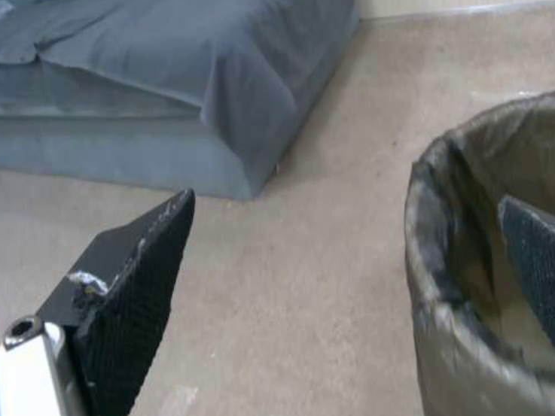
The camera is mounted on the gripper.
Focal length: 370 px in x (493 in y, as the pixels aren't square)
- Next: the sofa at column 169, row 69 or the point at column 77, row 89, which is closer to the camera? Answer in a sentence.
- The sofa at column 169, row 69 is in front.
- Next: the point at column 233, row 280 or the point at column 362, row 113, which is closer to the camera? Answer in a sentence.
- The point at column 233, row 280 is in front.
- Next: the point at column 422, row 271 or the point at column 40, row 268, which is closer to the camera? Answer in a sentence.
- The point at column 422, row 271 is in front.
